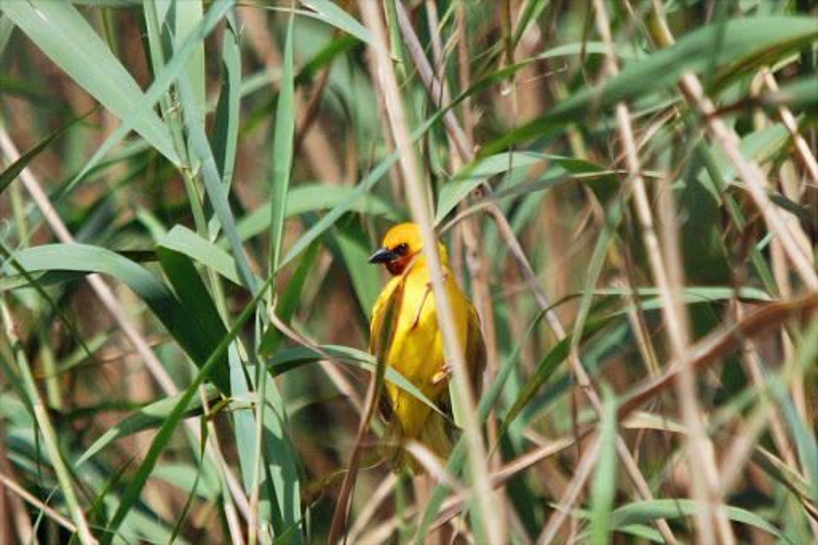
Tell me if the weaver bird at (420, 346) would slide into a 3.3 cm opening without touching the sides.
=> no
